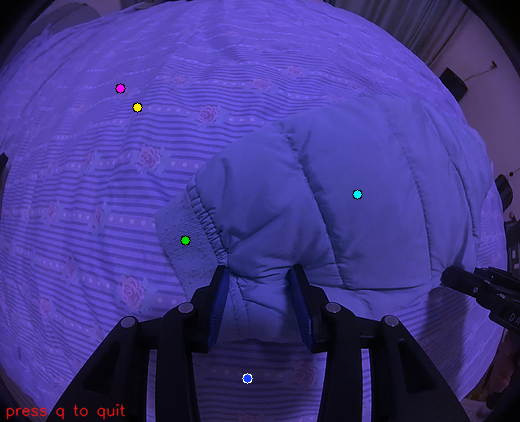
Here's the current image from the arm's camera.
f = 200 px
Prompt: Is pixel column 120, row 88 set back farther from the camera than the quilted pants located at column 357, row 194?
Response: Yes.

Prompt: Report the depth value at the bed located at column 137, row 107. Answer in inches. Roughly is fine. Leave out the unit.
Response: 6

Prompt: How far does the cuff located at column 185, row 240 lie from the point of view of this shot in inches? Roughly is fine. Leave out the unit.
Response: 5

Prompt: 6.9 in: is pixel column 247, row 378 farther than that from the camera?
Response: No.

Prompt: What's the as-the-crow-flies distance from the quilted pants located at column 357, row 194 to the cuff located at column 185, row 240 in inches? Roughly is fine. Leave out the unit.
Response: 4

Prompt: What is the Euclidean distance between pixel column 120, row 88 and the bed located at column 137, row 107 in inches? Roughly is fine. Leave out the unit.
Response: 3

